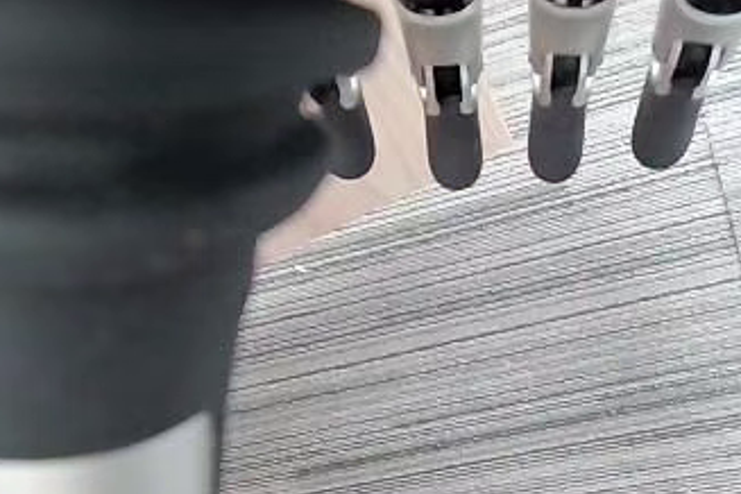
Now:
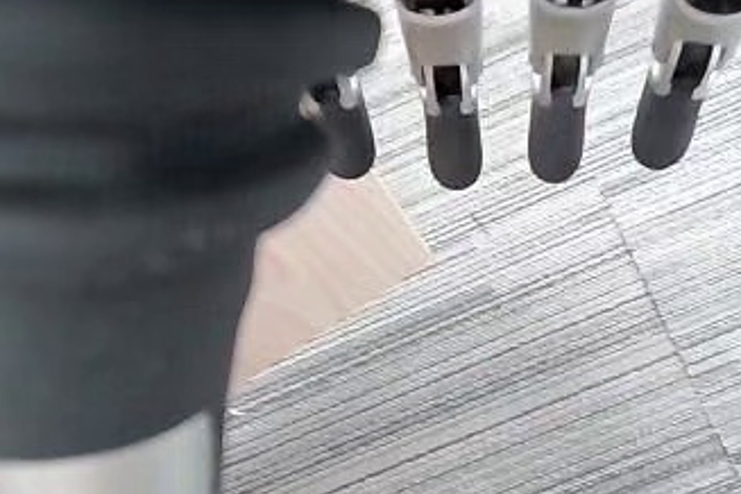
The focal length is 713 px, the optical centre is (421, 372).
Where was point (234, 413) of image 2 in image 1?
[300, 273]
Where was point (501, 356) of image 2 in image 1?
[564, 255]
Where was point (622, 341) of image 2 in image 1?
[690, 256]
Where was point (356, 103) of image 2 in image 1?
on the gripper
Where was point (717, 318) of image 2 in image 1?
out of view
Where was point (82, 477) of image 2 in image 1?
on the gripper
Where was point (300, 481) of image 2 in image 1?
[353, 346]
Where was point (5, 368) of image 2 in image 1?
on the gripper
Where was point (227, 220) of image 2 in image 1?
on the gripper
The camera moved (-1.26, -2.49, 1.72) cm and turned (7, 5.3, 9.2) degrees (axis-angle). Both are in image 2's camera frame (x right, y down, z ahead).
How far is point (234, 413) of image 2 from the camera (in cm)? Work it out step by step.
Same point in image 1: (300, 273)
Lens distortion: small
Corrected for the turn = (300, 273) rotated by (-7, -5.3, -9.2) degrees = (225, 385)
Shift in y = 385 - 413 = -28 px
Pixels from centre = 385 - 372 = 13 px
Depth = (focal length * move down - pixels from centre * move ahead) / shift = (713 * (-2.49) - 13 * 1.72) / (-28) = (-1775.37 - 22.36) / (-28) = -1797.73 / (-28) = 64.2 cm
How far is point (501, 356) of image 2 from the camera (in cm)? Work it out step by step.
Same point in image 1: (564, 255)
Lens distortion: small
Corrected for the turn = (564, 255) rotated by (-7, -5.3, -9.2) degrees = (482, 328)
Shift in y = 328 - 356 = -28 px
Pixels from centre = 328 - 372 = -44 px
Depth = (focal length * move down - pixels from centre * move ahead) / shift = (713 * (-2.49) - (-44) * 1.72) / (-28) = (-1775.37 - (-75.68)) / (-28) = -1699.69 / (-28) = 60.7 cm
